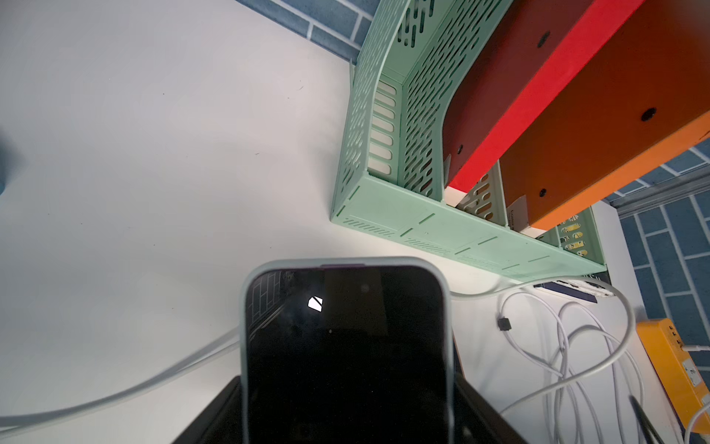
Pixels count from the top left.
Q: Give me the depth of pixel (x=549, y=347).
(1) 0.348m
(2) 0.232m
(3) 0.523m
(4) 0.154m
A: (1) 0.348m
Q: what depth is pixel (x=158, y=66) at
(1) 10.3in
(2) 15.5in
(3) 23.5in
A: (1) 10.3in
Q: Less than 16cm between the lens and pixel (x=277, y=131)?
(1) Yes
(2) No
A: (2) No
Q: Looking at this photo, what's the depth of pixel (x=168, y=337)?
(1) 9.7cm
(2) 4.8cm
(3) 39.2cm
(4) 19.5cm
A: (4) 19.5cm
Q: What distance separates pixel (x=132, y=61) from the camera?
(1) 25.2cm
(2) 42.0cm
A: (1) 25.2cm
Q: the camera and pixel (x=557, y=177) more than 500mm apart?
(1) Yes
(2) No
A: (2) No
